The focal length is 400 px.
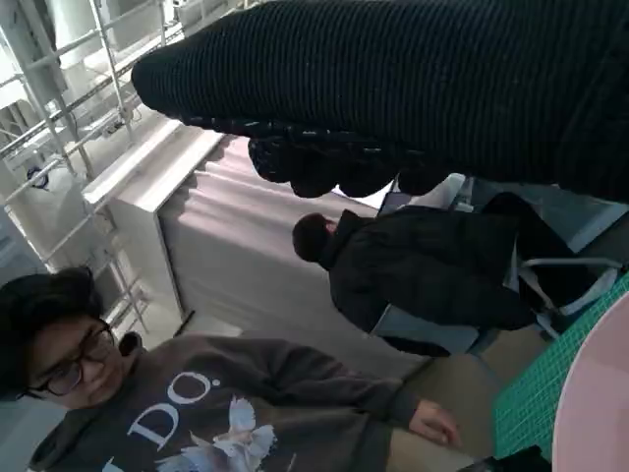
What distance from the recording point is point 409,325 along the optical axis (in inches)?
58.16

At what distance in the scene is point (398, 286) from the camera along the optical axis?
1.360 meters

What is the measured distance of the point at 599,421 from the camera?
252mm

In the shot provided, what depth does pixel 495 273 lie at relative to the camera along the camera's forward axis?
4.408 feet

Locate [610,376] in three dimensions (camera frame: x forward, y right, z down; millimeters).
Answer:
(254, 192, 91)

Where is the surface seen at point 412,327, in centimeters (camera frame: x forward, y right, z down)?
(148.9, 37.3, 35.2)

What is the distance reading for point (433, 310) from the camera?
1293 mm

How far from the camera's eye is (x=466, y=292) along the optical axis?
1.265m

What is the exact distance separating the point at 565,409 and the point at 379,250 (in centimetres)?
118.9

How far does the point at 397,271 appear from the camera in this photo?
4.486 feet

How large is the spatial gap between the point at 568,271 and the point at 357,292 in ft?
2.875

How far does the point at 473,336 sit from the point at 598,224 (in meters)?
0.920

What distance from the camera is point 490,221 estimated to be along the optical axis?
142.0 cm

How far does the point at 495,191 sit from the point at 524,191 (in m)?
0.144

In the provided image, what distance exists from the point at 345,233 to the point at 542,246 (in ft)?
2.719

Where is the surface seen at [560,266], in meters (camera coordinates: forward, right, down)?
(1.578, 0.993, 0.130)

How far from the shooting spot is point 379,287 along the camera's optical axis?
1.412 metres
